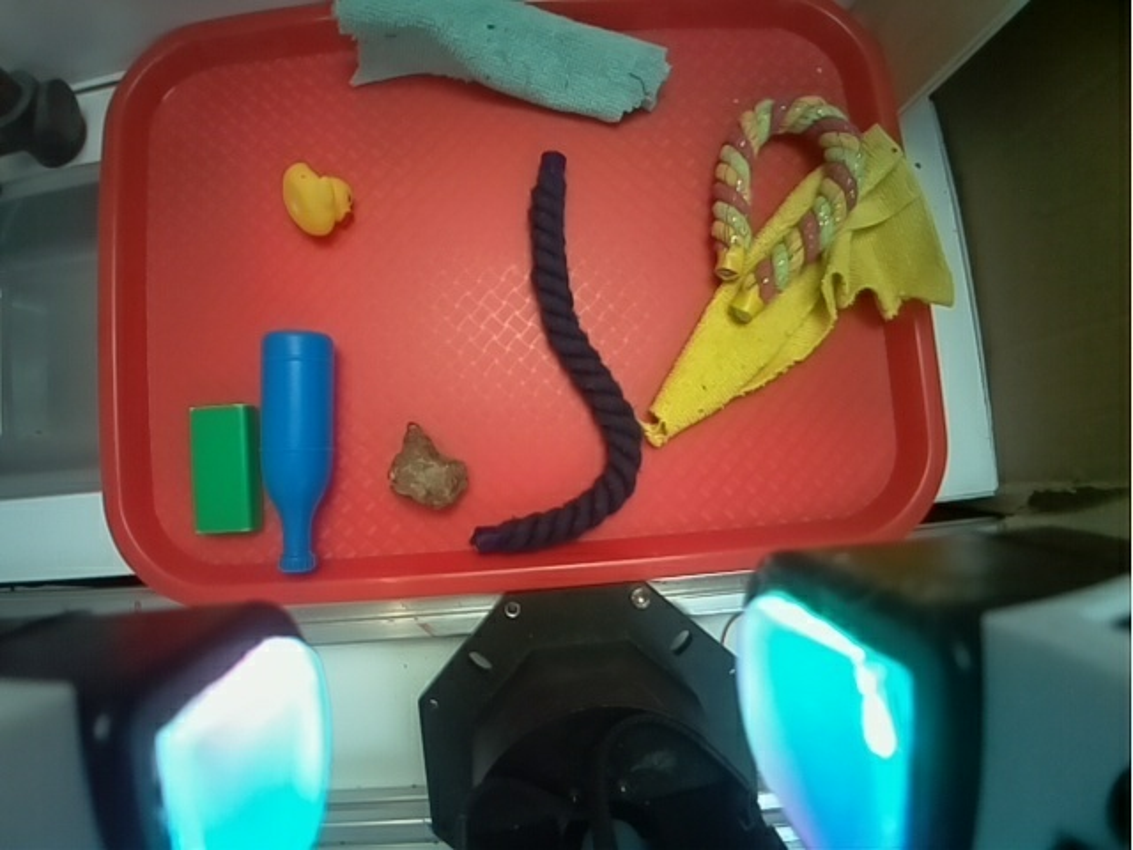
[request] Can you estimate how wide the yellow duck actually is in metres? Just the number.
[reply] 0.032
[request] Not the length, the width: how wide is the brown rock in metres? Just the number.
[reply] 0.034
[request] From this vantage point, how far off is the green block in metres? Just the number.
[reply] 0.269
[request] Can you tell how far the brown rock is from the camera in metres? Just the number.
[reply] 0.253
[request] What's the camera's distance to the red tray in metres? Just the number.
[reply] 0.278
